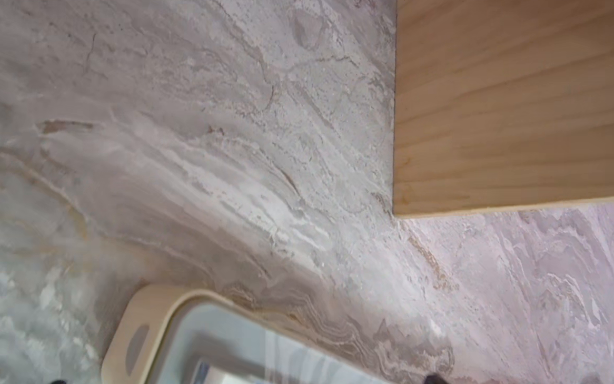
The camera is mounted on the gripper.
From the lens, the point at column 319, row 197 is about 25.2cm away.
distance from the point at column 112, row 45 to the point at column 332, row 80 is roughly 15.9cm
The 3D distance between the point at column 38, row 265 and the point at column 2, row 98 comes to 7.0cm.
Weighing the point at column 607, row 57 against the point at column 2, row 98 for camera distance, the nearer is the point at column 2, row 98.
